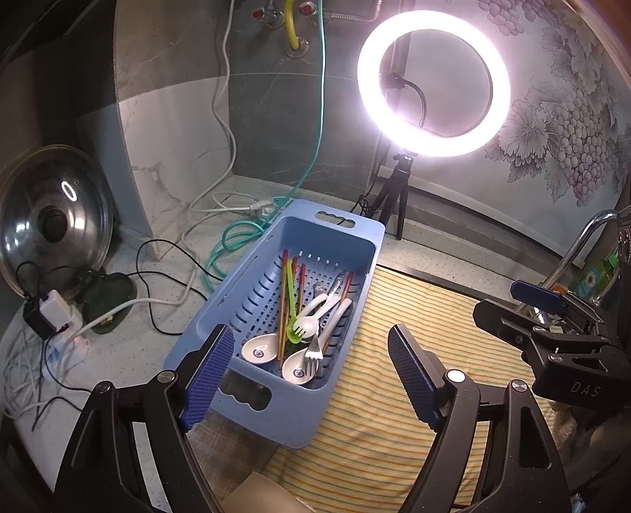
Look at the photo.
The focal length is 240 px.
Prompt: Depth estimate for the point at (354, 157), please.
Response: Around 47.7 centimetres.

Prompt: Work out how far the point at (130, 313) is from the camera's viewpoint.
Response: Looks like 33.6 centimetres.

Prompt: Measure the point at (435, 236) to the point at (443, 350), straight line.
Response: About 29.2 centimetres apart.

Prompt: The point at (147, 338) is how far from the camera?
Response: That's 31.3 centimetres.

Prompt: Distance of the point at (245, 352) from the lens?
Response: The point at (245, 352) sits about 29.5 centimetres away.

